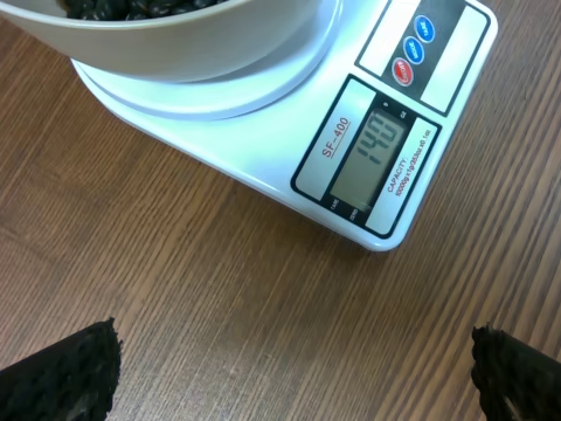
left/right + up/down from the gripper axis to the scale near <323, 124>
Measure in inches. No need to be exact. Answer in JSON. Count right and up as positive.
Answer:
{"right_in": 0, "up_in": 1}
quick check: the display near <369, 157> left or right of the tool tip
Answer in JSON.
Answer:
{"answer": "right"}
Left or right: where is the bowl near <188, 47> relative to the jaws? Answer in JSON.
Answer:
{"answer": "left"}
From the fingertips, how far forward (along the gripper axis) is the display near <369, 157>? Measure in inches. No need to be exact. Answer in JSON.
Answer:
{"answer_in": 4}
What is the remaining forward travel for the fingers to reach the scale near <323, 124>? Measure in inches. No need to be exact. Answer in JSON.
Answer:
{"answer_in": 5}
